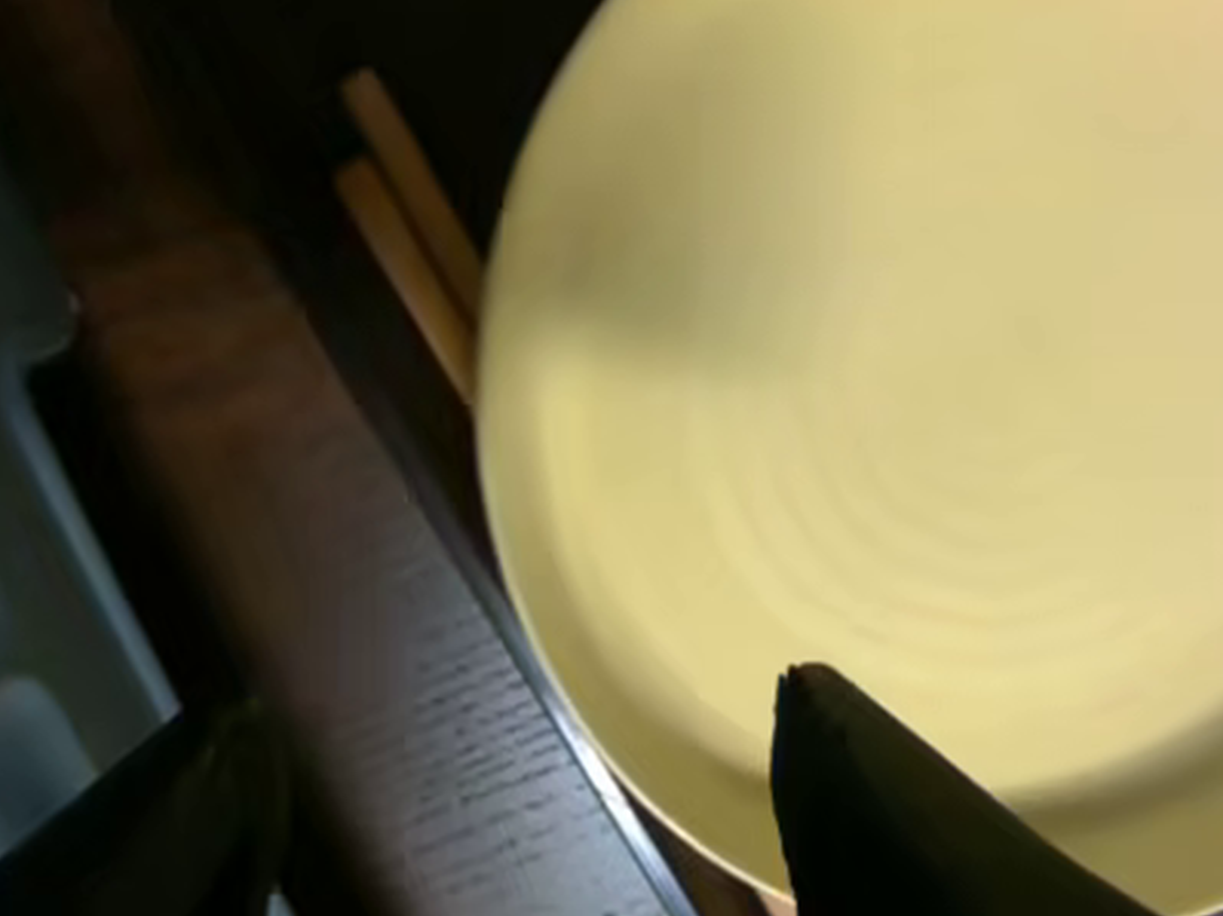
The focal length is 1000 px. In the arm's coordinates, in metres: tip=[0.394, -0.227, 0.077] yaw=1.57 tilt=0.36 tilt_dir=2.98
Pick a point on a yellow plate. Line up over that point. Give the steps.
Yellow plate: pixel (982, 277)
Spot straight below the gripper: (479, 536)
Error right in the picture ≈ 0.087 m
Error up in the picture ≈ 0.042 m
Picture right, in the arm's axes = (cos(yaw), sin(yaw)) = (cos(1.57), sin(1.57)) = (0.001, 1.000)
Picture up, in the arm's axes = (-sin(yaw), cos(yaw)) = (-1.000, 0.001)
Move = error right × picture right + error up × picture up = 0.087 × (0.001, 1.000) + 0.042 × (-1.000, 0.001) = (-0.042, 0.087) m
Goal = tip + move = (0.394, -0.227) + (-0.042, 0.087) = (0.352, -0.140) m
Length of the move = √((-0.042)² + 0.087²) = 0.097 m
Lined up to begin with (within 0.02 m)? 0.097 ≥ 0.02, so no
